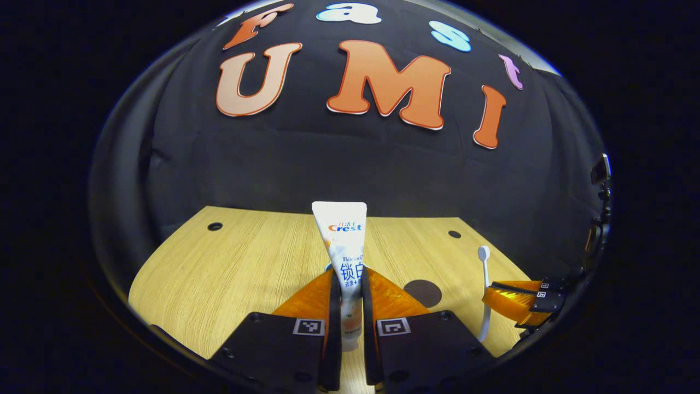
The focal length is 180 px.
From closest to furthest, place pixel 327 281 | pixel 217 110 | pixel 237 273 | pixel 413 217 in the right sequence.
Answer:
1. pixel 327 281
2. pixel 237 273
3. pixel 217 110
4. pixel 413 217

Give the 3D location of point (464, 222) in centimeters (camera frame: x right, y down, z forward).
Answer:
(53.8, 11.5, 69.4)

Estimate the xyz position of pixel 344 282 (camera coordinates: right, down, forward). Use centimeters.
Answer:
(-0.4, 6.9, 11.8)

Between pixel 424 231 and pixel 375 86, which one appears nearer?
pixel 375 86

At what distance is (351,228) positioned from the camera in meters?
0.122

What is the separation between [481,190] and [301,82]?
2.827 ft

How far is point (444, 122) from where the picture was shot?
491 mm

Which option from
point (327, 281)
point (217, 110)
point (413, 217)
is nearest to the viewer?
point (327, 281)

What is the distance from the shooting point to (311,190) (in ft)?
1.933

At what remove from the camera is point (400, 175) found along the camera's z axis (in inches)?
22.96

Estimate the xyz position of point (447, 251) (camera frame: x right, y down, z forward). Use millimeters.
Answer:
(309, 182, 474)

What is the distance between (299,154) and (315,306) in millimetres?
518

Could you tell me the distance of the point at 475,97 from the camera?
427 millimetres

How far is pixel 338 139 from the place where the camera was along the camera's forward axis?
1.675ft

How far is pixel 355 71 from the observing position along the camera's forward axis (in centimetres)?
39.7

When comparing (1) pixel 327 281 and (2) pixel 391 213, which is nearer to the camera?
(1) pixel 327 281

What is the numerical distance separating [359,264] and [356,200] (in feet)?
1.638

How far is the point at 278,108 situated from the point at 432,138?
522mm

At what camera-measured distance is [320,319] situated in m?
0.073

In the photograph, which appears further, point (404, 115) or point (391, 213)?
point (391, 213)

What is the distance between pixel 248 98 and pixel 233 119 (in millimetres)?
95

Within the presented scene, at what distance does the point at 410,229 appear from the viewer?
1.952 ft

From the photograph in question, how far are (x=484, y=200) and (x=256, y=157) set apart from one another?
38.96 inches
